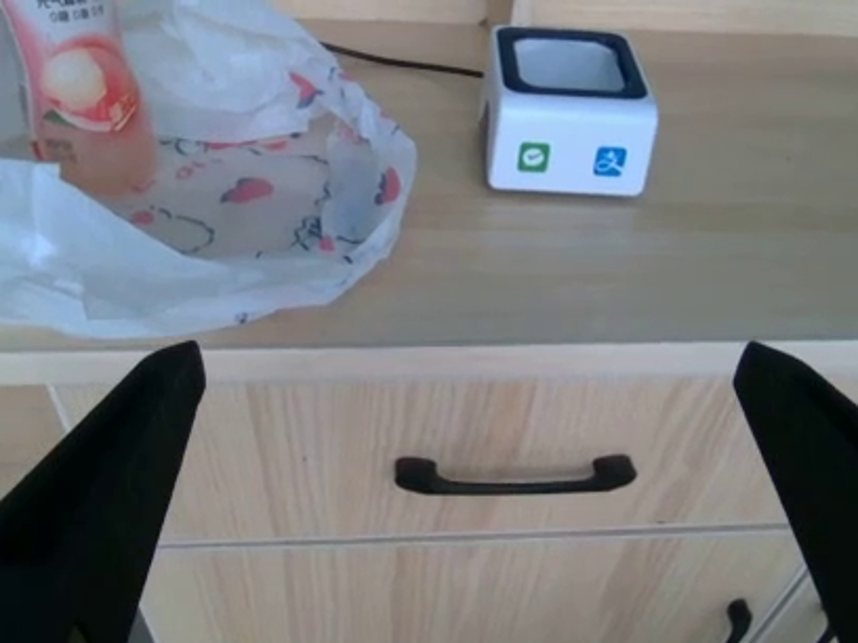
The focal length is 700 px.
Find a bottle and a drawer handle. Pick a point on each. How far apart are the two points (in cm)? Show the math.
Bottle: at (85, 104), depth ≈ 37.5 cm
Drawer handle: at (615, 469), depth ≈ 38.0 cm
Offset across the image ≈ 35.2 cm
Depth offset = 38.0 - 37.5 = 0.5 cm
Straight-line distance = √(offset across the image² + depth offset²) = √(35.2² + 0.5²) = 35.2 cm
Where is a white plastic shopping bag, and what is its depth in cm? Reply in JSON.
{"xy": [259, 227], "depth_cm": 38.3}
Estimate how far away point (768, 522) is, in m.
0.44
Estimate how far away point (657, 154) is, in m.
0.49
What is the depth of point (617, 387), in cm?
34.9
